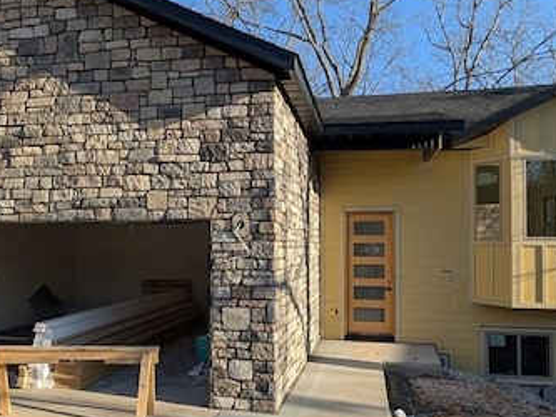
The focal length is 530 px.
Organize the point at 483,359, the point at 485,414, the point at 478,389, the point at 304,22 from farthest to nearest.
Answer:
the point at 304,22 > the point at 483,359 > the point at 478,389 > the point at 485,414

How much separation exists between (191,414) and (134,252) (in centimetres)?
723

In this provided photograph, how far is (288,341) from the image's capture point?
589 centimetres

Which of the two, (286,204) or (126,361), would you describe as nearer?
(126,361)

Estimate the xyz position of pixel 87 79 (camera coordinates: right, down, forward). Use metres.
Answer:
(-2.05, -1.39, 5.73)

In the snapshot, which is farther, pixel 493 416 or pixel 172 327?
pixel 172 327

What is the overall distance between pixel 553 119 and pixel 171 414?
6.71 meters

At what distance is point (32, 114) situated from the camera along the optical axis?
5.86 m

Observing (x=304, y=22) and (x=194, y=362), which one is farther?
(x=304, y=22)

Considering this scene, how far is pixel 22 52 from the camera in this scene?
595 centimetres

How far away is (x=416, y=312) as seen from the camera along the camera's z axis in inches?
338

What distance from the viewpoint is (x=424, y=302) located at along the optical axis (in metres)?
8.57

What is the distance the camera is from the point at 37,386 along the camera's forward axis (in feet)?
19.8

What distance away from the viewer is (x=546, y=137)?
311 inches

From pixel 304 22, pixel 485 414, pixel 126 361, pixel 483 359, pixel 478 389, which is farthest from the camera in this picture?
pixel 304 22

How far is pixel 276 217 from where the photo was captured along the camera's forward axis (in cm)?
526

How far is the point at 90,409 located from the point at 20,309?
17.3ft

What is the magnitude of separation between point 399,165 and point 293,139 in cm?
296

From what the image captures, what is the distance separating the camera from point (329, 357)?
7.43 meters

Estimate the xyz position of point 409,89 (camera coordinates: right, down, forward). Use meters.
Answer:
(4.85, -4.37, 19.72)

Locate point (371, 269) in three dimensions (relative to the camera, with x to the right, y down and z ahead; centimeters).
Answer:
(156, 103, 882)

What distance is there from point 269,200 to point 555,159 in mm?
4999

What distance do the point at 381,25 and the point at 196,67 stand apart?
1517cm
